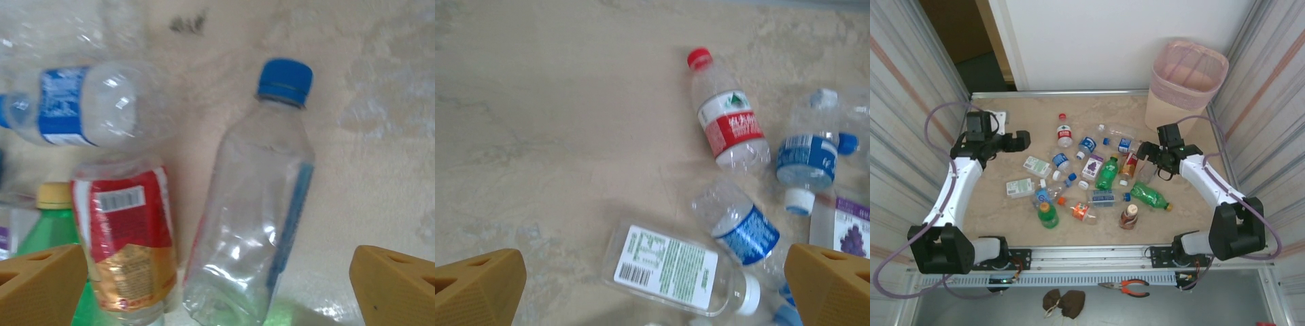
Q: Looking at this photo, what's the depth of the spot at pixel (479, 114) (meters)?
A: 0.305 metres
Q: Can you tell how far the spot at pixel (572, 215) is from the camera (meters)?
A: 0.288 metres
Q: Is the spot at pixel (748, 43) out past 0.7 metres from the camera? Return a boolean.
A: false
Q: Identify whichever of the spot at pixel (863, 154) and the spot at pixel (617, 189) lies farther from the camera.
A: the spot at pixel (863, 154)
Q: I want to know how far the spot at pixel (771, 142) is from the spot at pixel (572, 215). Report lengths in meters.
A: 0.282 metres
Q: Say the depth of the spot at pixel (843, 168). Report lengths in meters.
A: 0.377 metres
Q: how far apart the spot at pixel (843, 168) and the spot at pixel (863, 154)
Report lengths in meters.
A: 0.031 metres
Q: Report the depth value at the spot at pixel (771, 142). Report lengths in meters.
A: 0.371 metres
